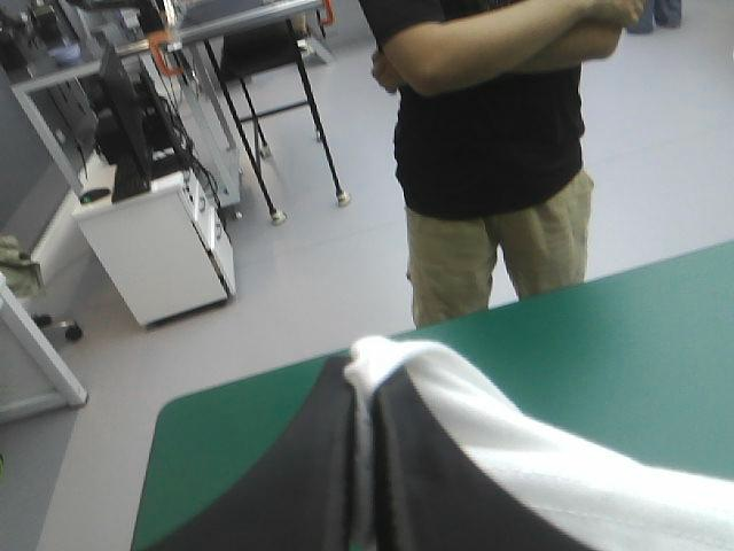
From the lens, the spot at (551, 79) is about 0.88 m away.
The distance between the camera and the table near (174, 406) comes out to 0.84 m.
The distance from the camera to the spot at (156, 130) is 2.33 m.
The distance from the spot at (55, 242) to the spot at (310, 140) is 1.59 m.
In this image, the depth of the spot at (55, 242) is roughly 3.23 m.
